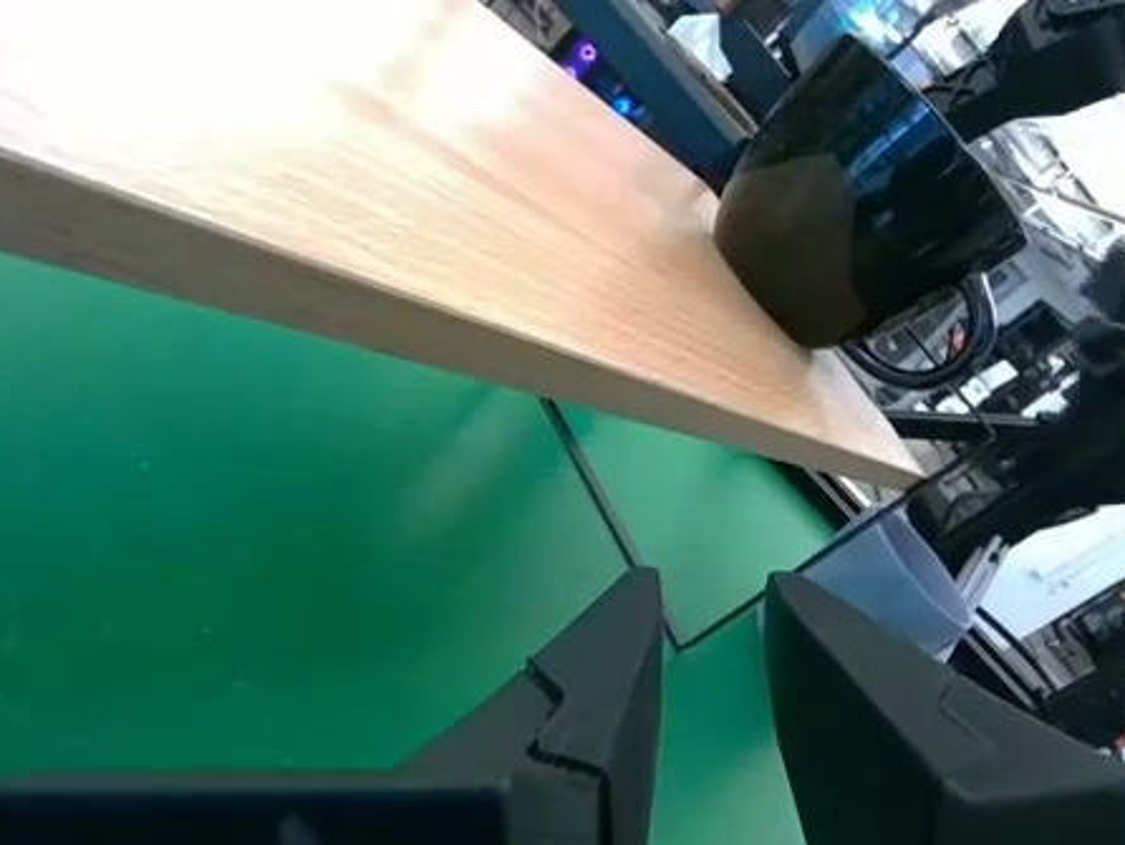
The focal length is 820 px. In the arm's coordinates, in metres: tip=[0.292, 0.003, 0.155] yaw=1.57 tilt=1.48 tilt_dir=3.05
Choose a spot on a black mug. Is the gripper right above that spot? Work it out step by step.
Black mug: pixel (868, 218)
Spot straight below the gripper: below the image
Gap right in the image ≈ 0.041 m
Gap up in the image ≈ 0.213 m
Image right, in the arm's axes = (cos(yaw), sin(yaw)) = (cos(1.57), sin(1.57)) = (0.001, 1.000)
Image up, in the arm's axes = (-sin(yaw), cos(yaw)) = (-1.000, 0.001)
Move = gap right × image right + gap up × image up = 0.041 × (0.001, 1.000) + 0.213 × (-1.000, 0.001) = (-0.213, 0.041) m
Goal = tip + move = (0.292, 0.003) + (-0.213, 0.041) = (0.079, 0.044) m
Distance to move = √((-0.213)² + 0.041²) = 0.217 m
Lined up (within 0.02 m)? 0.217 ≥ 0.02, so no
